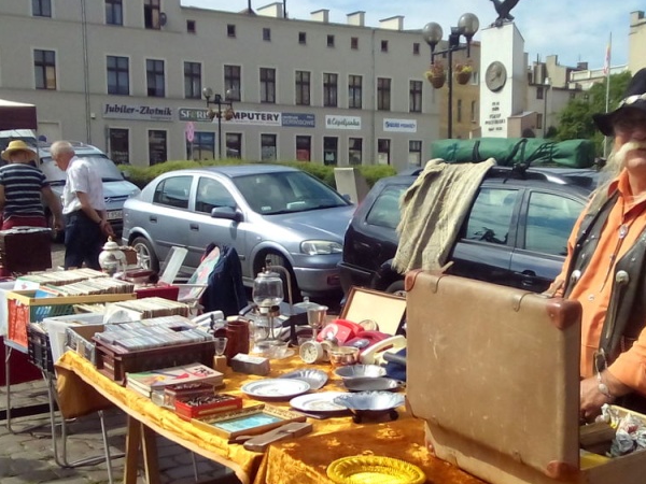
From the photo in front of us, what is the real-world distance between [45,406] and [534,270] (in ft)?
10.9

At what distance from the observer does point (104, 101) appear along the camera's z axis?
39.3m

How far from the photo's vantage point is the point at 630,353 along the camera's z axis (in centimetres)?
193

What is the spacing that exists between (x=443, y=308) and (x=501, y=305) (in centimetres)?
20

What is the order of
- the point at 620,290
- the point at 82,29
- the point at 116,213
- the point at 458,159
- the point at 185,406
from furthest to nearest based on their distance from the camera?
the point at 82,29 → the point at 116,213 → the point at 458,159 → the point at 185,406 → the point at 620,290

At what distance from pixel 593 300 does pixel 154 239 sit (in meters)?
8.44

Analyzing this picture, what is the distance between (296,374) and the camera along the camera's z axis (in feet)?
10.3

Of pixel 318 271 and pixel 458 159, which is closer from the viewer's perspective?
pixel 458 159

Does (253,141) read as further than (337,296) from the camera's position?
Yes

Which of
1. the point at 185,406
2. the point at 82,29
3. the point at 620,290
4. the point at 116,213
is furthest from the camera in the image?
the point at 82,29

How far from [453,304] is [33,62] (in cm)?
3983

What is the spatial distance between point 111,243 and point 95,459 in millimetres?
1849

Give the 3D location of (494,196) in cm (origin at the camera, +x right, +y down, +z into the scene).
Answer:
(130, -35, 581)

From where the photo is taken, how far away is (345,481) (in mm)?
1865

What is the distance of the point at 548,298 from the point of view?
4.85 ft

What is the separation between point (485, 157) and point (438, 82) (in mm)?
9643

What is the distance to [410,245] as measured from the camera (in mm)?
6143

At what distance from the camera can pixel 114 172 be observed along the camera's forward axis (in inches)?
704

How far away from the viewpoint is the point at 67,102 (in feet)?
126

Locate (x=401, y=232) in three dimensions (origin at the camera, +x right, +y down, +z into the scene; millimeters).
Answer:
(640, -75, 6316)

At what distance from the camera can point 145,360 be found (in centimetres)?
307

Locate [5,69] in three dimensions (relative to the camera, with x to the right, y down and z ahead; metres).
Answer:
(-14.73, -8.06, 37.33)
